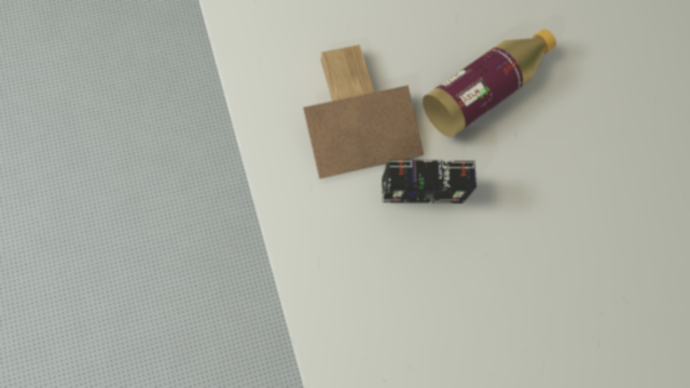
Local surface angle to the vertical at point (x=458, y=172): 90°
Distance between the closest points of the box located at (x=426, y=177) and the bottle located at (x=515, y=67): 1.9 in
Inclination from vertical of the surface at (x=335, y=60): 90°
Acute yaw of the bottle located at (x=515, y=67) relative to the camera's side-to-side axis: 38°
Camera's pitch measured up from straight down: 18°
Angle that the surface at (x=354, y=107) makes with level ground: 18°
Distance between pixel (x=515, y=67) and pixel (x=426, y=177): 7.6 in
